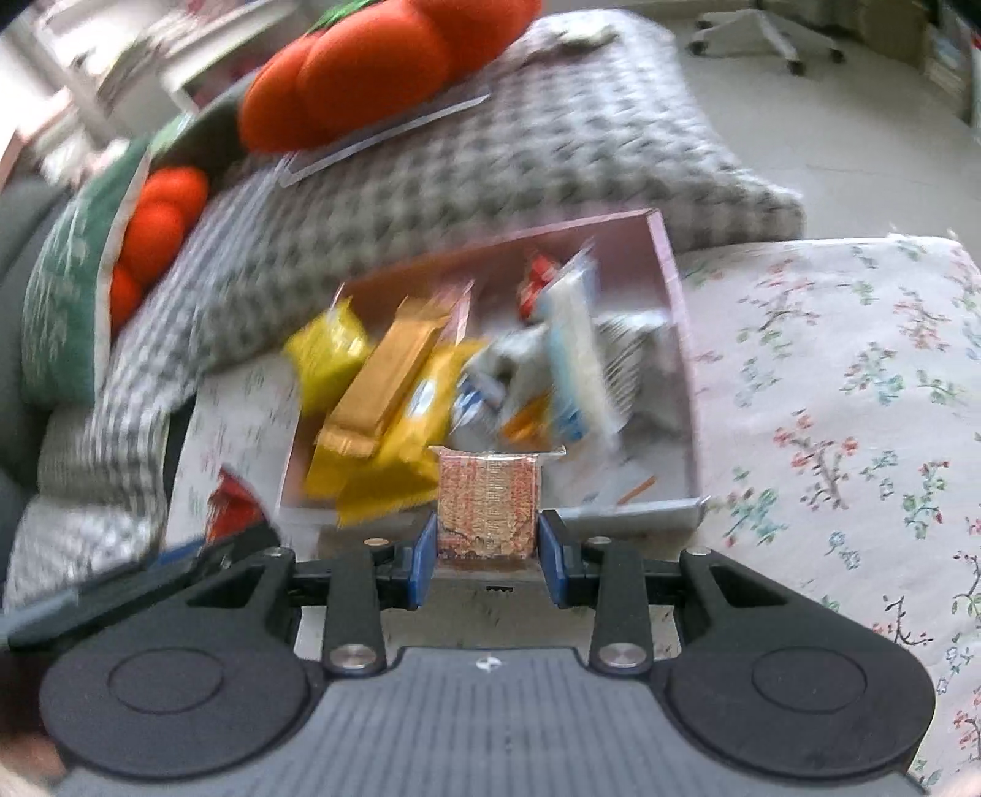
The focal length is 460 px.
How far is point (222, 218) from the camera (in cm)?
54.2
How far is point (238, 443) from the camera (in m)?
0.380
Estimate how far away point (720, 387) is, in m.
0.245
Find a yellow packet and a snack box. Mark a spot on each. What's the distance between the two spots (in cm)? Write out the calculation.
Yellow packet: at (328, 352), depth ≈ 28.2 cm
Snack box: at (638, 278), depth ≈ 29.4 cm
Gap across the image ≈ 21.5 cm
Depth gap = 29.4 - 28.2 = 1.2 cm
Total distance = √(gap across the image² + depth gap²) = √(21.5² + 1.2²) = 21.5 cm
